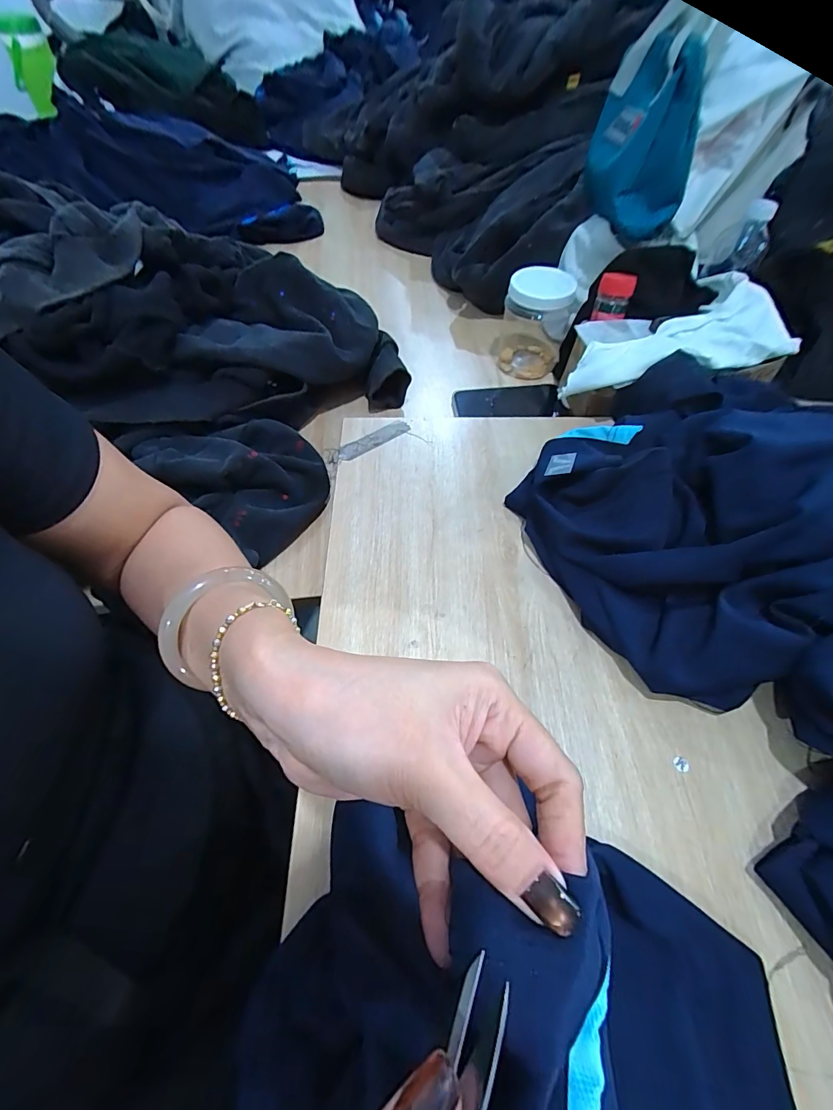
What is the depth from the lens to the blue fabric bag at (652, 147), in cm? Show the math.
Edge pixels: (672, 27), (622, 241)
True size across the line of sight ~ 29.0 cm
Apparent size = sqrt((672 - 622)**2 + (241 - 27)**2) = 220 px
Focal length ~ 430 px
Depth = focal length * true size / apparent size = 430 * 29.0 / 220 = 56.7 cm
